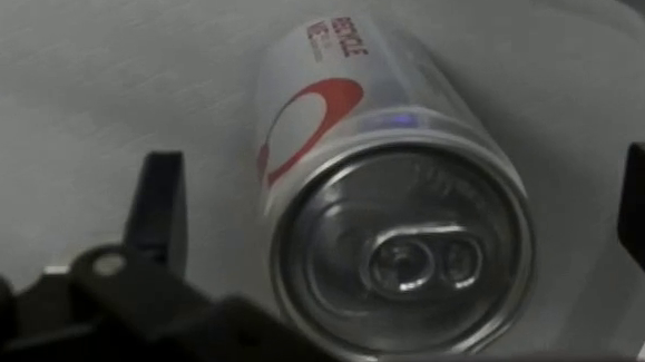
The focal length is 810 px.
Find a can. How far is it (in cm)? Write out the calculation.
Location: (394, 193)
Endpoints: (262, 200), (514, 169)
Apparent size = sqrt((514 - 262)**2 + (200 - 169)**2) = 254 px
Real size ~ 5.0 cm
Distance from the camera = focal length * real size / apparent size = 810 * 5.0 / 254 = 15.9 cm
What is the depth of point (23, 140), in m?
0.264
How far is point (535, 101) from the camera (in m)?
0.264
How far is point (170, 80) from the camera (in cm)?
25.9
